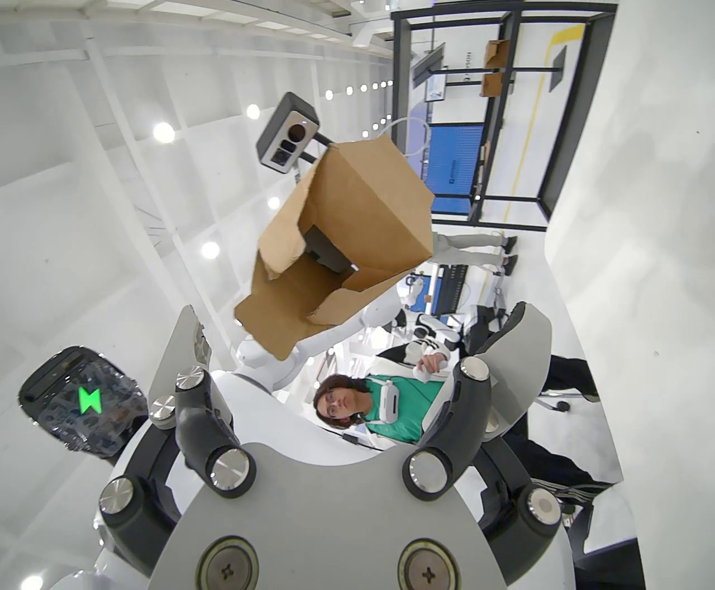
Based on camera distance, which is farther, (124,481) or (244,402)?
(244,402)

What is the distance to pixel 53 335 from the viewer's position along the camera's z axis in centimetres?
235.0

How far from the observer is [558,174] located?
116.0 centimetres

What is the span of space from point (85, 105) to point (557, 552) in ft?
12.608

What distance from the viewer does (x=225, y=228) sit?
3.745 meters

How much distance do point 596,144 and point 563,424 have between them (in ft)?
5.626

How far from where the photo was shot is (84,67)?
225.9 centimetres

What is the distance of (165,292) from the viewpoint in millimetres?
3120

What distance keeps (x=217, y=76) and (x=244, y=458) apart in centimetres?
450.7

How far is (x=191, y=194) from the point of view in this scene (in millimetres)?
3315

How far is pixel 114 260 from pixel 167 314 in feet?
2.639

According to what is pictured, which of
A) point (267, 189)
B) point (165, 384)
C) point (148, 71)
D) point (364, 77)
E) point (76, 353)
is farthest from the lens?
point (364, 77)

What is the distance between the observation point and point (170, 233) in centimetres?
312.9

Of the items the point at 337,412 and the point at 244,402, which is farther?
the point at 337,412

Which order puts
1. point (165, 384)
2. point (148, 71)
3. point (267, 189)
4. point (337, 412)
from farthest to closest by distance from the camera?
1. point (267, 189)
2. point (148, 71)
3. point (337, 412)
4. point (165, 384)

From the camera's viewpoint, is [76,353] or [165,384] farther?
[76,353]

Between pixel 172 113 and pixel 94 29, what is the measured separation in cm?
95.0

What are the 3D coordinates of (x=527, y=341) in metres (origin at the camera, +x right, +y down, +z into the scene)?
(0.061, 0.019, 0.087)

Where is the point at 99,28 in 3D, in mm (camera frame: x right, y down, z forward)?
(-2281, -2436, 2291)

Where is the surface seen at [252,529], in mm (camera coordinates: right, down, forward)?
(-17, 48, 51)

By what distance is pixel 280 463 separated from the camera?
62 millimetres

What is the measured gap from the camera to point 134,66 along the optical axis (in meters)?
2.616

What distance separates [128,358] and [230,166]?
264.2cm
